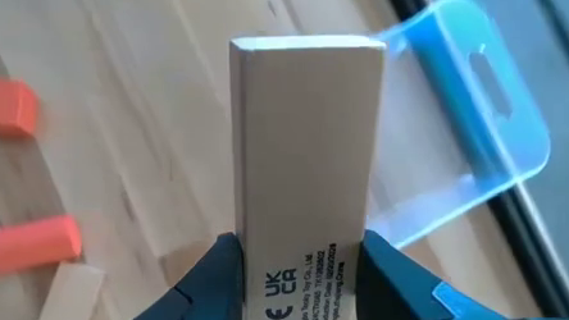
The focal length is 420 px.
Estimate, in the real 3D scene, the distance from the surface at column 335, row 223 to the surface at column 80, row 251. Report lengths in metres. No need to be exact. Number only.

0.25

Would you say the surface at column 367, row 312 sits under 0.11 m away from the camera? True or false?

true

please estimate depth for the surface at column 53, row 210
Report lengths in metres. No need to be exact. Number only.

0.28

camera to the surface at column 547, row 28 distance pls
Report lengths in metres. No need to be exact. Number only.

1.56

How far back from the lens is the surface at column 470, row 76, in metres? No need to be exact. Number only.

0.36

